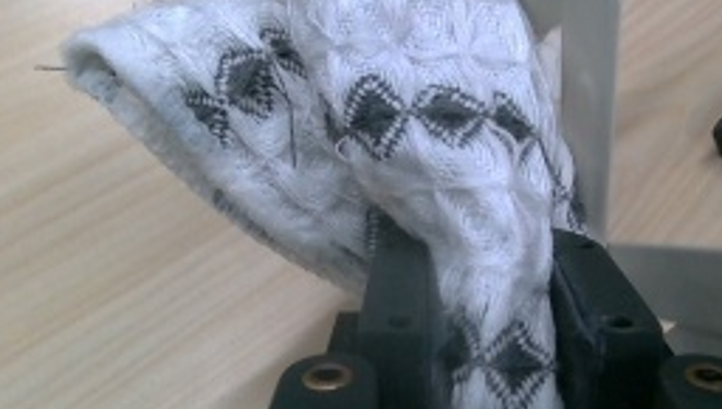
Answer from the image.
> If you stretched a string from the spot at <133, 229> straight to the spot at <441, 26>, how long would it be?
17.1 cm
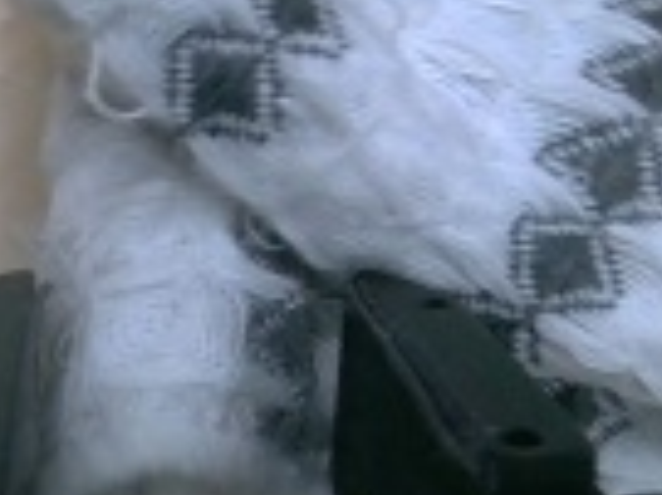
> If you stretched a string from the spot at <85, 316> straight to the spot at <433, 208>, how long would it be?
3.2 cm
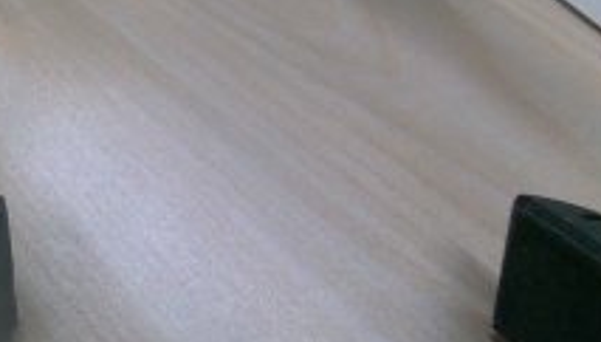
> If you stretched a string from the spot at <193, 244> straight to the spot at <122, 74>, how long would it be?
4.1 cm
